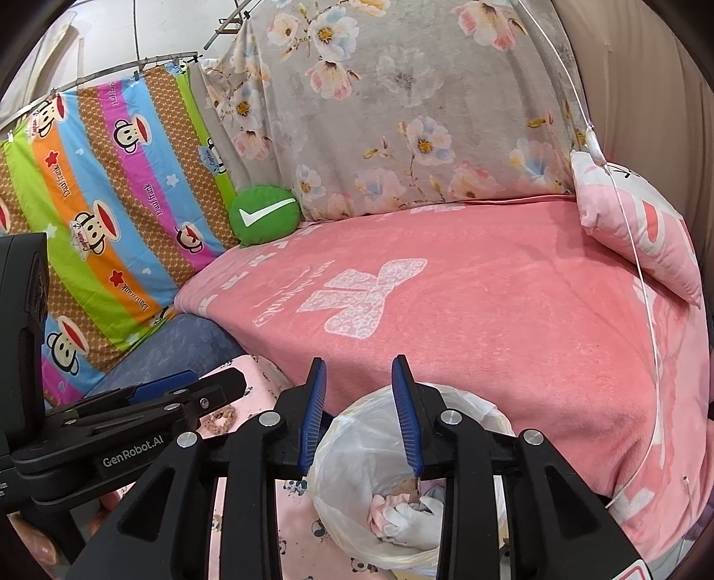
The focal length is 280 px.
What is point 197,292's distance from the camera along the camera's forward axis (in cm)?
95.6

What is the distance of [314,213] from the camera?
4.034 ft

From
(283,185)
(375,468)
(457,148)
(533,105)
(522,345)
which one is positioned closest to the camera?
(522,345)

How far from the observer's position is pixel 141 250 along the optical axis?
2.752 feet

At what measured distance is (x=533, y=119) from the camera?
531 millimetres

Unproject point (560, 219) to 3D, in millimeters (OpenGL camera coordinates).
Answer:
(517, 207, -550)

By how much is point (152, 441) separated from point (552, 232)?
0.722 meters

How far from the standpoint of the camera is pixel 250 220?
1.191 metres

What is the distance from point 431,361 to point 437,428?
0.986 feet

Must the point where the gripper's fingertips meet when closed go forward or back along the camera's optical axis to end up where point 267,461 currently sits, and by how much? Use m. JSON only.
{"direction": "back", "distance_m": 0.063}

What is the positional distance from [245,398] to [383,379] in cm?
26.5

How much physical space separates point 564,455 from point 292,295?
64.9 cm

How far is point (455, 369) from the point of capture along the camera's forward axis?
1.115 ft

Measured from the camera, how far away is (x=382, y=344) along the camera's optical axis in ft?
1.397

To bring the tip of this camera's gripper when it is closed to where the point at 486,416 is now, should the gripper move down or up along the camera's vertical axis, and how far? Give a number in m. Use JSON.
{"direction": "down", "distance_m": 0.105}

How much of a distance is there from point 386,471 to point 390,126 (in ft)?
3.085

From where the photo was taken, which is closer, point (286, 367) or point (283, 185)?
point (286, 367)

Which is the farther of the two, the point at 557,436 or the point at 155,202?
the point at 155,202

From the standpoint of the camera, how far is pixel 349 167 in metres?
0.965

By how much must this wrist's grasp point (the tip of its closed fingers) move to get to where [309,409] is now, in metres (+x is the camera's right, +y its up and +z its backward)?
(-0.018, -0.002, 0.039)

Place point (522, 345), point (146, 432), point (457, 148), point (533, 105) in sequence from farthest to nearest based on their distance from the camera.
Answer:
1. point (457, 148)
2. point (533, 105)
3. point (522, 345)
4. point (146, 432)

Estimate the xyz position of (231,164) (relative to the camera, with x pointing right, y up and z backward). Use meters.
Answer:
(-0.624, 0.664, -1.135)

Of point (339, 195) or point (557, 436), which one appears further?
point (339, 195)

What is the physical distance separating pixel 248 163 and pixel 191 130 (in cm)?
34.9

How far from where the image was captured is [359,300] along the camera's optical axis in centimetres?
55.2

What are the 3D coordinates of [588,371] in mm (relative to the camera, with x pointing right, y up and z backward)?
(287, -89, -248)

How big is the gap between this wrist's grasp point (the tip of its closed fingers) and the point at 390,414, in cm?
28.9
